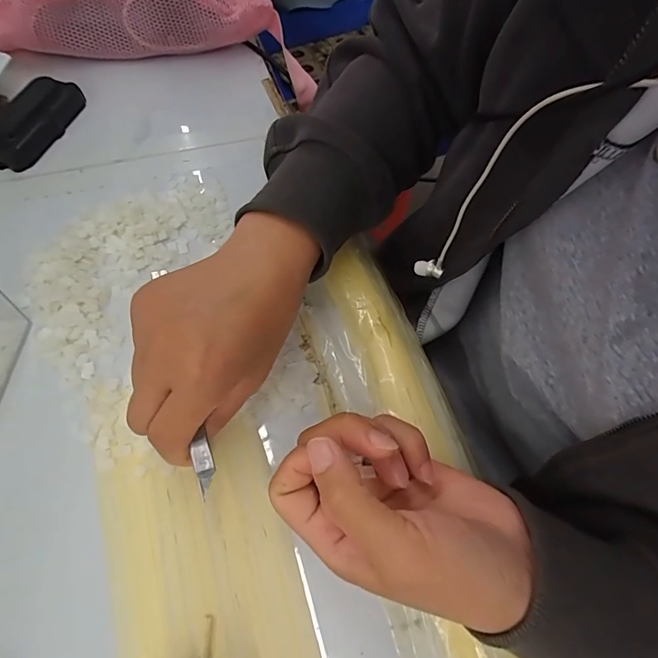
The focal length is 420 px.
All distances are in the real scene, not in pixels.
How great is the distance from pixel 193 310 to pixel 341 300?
131 millimetres

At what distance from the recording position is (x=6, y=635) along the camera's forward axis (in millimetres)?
220

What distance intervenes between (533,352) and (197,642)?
259 mm

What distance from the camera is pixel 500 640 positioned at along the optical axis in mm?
195

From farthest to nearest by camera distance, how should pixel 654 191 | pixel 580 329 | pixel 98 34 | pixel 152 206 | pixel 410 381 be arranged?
1. pixel 98 34
2. pixel 152 206
3. pixel 410 381
4. pixel 580 329
5. pixel 654 191

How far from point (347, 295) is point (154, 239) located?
164 mm

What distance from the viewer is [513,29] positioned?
22.8 cm

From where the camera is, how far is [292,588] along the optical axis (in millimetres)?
251

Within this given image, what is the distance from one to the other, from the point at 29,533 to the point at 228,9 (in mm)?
478

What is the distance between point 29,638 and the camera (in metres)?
0.221

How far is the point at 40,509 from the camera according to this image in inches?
9.79

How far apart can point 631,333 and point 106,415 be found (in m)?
0.302

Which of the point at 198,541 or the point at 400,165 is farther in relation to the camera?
the point at 400,165

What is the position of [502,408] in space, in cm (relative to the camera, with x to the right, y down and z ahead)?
(13.5, 6.2, 34.9)

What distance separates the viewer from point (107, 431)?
0.270 m

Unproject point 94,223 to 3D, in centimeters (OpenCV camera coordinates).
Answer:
(-19.4, -8.7, 32.6)

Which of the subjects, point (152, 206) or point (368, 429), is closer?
point (368, 429)

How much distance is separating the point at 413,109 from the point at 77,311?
29.2 cm

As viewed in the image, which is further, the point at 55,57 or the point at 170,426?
the point at 55,57

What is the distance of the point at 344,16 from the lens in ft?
2.640

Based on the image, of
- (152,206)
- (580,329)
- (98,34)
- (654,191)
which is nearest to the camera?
(654,191)

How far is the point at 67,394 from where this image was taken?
27.5cm

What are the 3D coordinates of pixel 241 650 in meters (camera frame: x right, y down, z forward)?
(-0.049, 0.172, 0.233)
